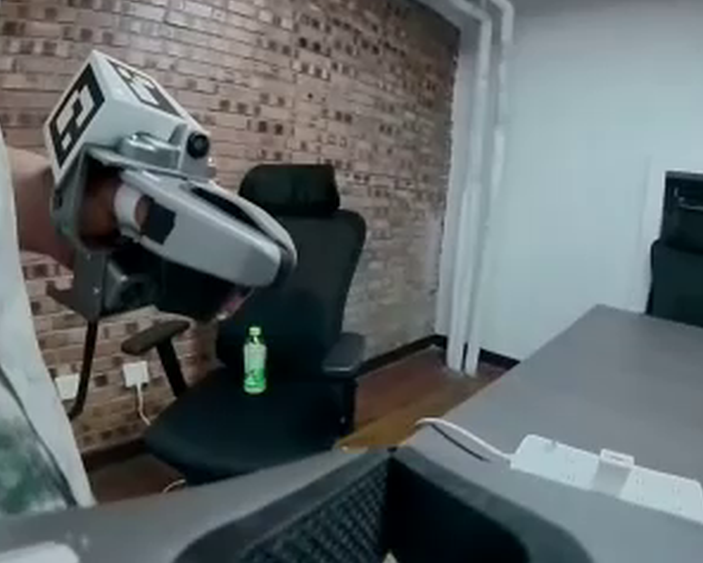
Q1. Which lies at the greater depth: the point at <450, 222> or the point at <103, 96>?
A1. The point at <450, 222>

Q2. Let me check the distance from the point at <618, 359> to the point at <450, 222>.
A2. Approx. 167.5 cm

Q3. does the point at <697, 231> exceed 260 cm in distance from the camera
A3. Nope

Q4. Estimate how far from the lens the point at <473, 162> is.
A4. Approx. 180.1 cm

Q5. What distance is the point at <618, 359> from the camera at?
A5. Approx. 60.7 cm

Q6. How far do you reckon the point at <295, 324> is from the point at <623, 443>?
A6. Approx. 87.4 cm

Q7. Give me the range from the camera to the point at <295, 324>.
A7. Approx. 106.6 cm

